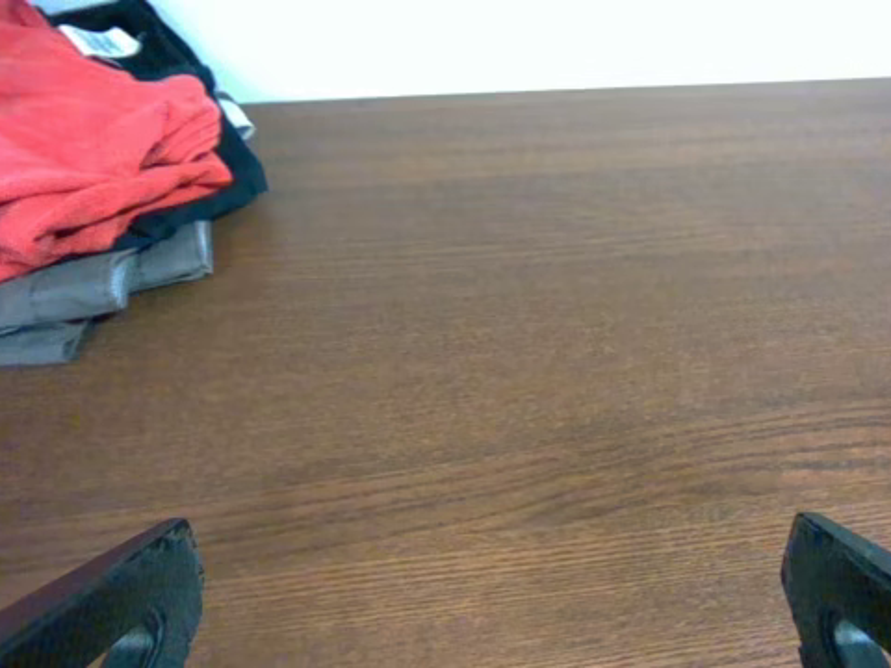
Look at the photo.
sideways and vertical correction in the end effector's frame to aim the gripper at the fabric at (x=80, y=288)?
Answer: 20.3 centimetres to the left, 3.6 centimetres down
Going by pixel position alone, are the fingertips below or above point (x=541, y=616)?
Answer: above
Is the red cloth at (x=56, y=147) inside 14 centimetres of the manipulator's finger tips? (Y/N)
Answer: N
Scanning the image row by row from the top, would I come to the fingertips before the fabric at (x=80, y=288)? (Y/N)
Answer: N
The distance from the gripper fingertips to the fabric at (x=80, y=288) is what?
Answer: 28.8 centimetres
